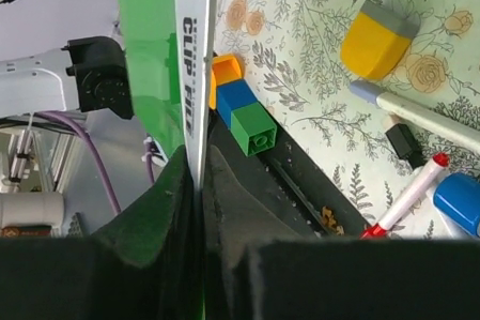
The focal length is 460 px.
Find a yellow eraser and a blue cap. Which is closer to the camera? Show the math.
Yellow eraser: pixel (381, 33), depth: about 33.6 cm
Blue cap: pixel (465, 199), depth: about 26.5 cm
Compare the depths: 26.5 < 33.6
Answer: blue cap
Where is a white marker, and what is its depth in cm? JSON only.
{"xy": [462, 135], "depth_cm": 28.7}
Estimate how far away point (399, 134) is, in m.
0.323
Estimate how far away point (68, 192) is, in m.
0.980
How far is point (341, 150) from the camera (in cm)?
37.9
